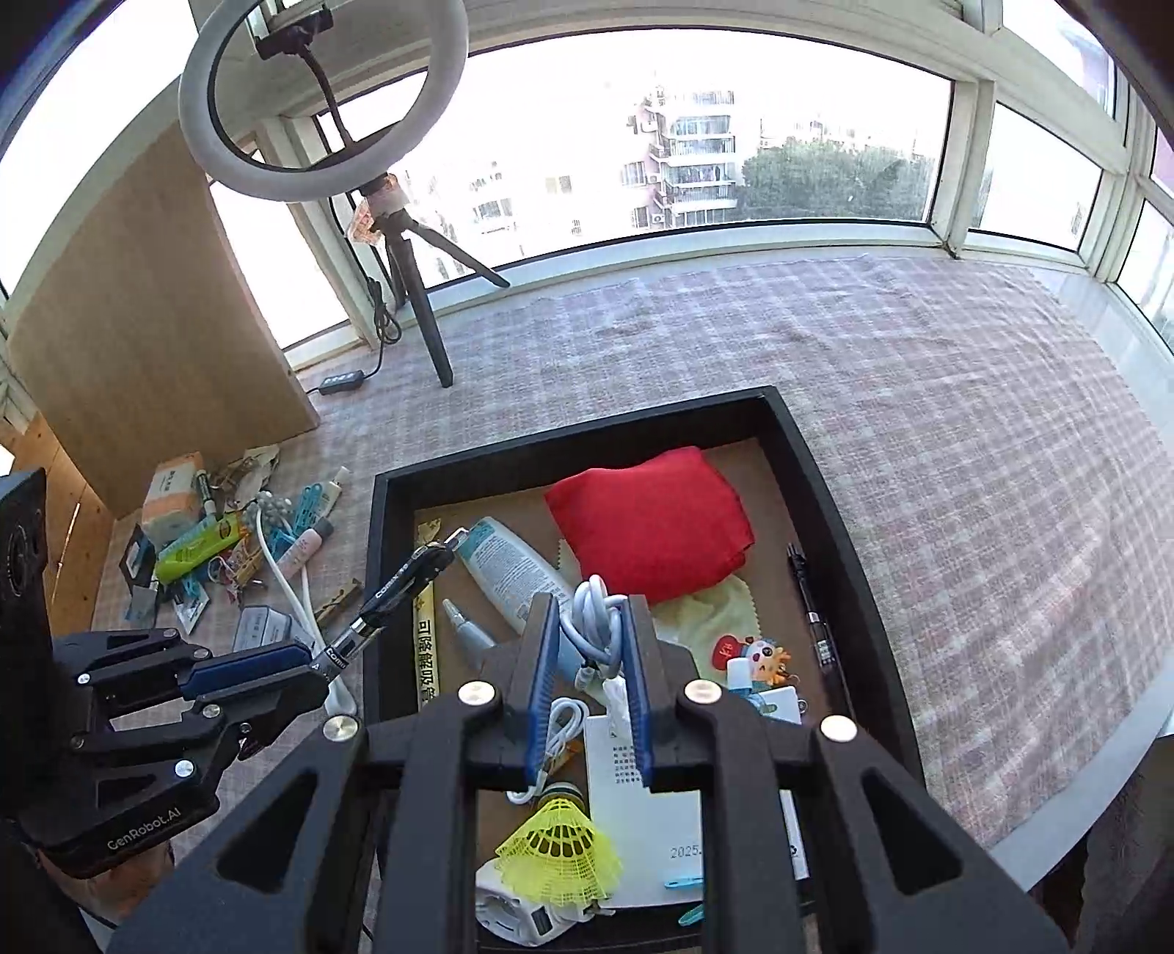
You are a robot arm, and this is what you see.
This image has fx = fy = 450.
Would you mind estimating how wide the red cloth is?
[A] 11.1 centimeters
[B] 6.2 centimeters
A
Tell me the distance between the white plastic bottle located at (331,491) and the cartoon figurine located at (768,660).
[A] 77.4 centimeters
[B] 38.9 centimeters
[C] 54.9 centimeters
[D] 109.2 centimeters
B
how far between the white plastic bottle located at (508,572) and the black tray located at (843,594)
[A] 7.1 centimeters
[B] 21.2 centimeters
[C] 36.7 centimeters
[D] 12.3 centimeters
B
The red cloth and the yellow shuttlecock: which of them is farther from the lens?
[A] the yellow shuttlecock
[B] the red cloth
B
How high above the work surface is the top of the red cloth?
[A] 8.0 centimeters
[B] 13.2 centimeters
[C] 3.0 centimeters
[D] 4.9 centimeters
D
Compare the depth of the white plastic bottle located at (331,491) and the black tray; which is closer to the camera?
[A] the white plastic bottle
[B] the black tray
B
